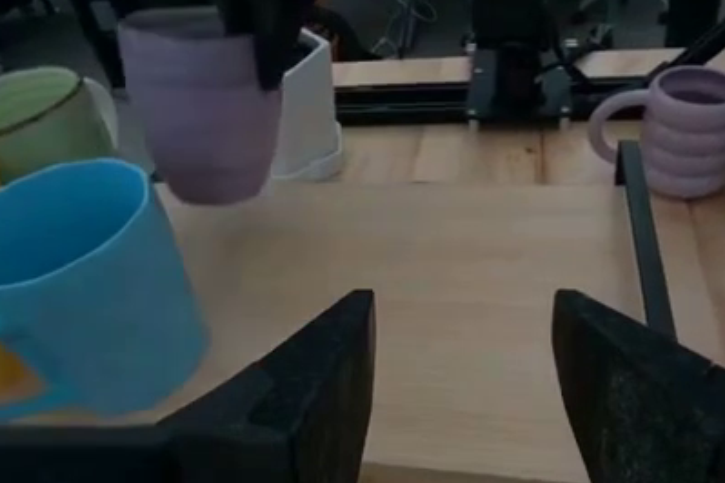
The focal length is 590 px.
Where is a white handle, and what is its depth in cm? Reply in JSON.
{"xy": [102, 98], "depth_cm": 35.8}
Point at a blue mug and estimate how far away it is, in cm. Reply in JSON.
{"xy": [91, 298], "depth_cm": 23.0}
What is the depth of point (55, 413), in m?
0.273
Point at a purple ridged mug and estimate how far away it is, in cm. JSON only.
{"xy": [208, 111], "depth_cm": 29.6}
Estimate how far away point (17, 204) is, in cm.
27.0
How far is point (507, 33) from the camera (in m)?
0.637
